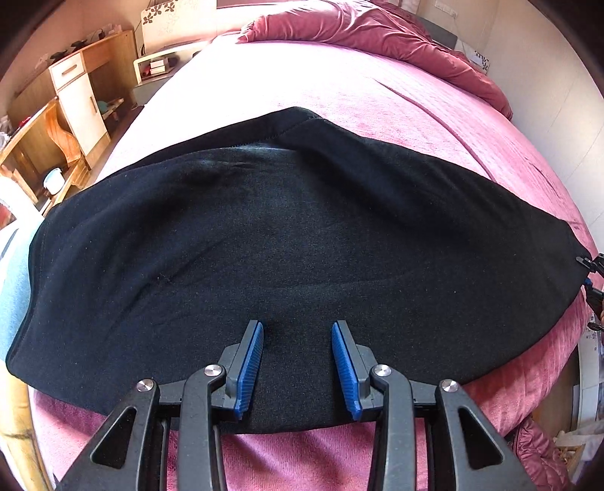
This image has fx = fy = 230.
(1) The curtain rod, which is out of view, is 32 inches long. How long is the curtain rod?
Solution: 32 inches
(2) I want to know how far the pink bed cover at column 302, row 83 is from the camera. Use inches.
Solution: Maybe 12.0 in.
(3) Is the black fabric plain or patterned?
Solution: The black fabric is plain, with no printed pattern.
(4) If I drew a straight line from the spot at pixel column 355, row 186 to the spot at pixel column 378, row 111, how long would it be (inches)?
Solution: Approximately 8.3 in.
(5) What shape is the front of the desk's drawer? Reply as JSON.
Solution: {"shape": "rectangular"}
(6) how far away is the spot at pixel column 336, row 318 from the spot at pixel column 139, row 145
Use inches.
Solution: About 12.2 in, straight-line.
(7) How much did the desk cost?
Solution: Can't tell from the photo.
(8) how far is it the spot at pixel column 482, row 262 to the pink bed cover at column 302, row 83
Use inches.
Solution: They're about 14.7 in apart.
